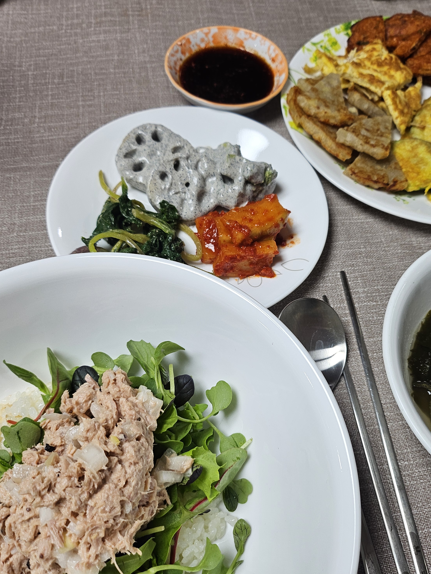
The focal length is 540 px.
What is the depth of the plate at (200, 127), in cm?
33.9
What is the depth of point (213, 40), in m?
0.380
